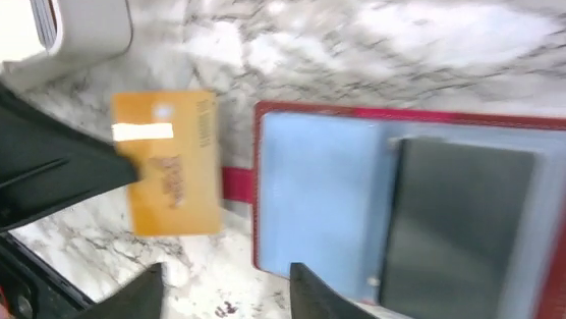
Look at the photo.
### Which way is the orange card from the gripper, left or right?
Left, judging by the image.

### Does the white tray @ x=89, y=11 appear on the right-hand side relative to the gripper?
Nope.

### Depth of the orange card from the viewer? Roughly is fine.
It's about 221 mm away.

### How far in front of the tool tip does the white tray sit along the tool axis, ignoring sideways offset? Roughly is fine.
It's 166 mm.

